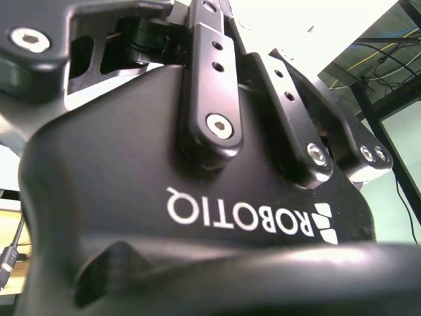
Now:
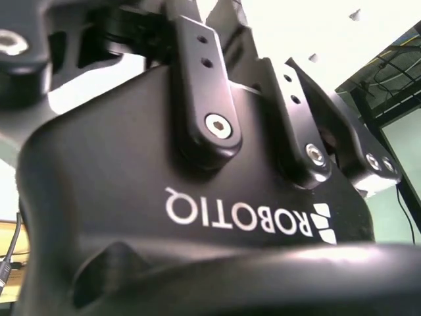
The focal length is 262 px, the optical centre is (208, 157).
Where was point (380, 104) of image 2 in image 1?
[380, 98]
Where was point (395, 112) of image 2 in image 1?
[394, 106]
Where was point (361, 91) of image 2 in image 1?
[361, 86]
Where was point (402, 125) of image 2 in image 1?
[402, 118]
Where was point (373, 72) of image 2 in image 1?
[373, 66]
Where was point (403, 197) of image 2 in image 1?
[403, 190]
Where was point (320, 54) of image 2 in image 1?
[318, 24]
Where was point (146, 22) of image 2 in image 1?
moved
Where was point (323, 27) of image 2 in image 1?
out of view
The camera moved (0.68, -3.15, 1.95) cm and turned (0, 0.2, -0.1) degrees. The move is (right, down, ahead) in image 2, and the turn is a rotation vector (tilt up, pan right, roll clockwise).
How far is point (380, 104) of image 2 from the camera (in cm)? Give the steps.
Same point in image 1: (380, 98)
Lens distortion: small
Corrected for the turn = (380, 98) rotated by (0, -0.2, 0.1) degrees = (379, 98)
Shift in y = 98 − 104 = -6 px, too small to triangulate
Estimated depth ≈ 132.3 cm
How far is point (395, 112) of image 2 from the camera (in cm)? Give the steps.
Same point in image 1: (394, 106)
Lens distortion: small
Corrected for the turn = (394, 106) rotated by (0, -0.2, 0.1) degrees = (393, 106)
Shift in y = 106 − 112 = -6 px, too small to triangulate
Estimated depth ≈ 117.9 cm
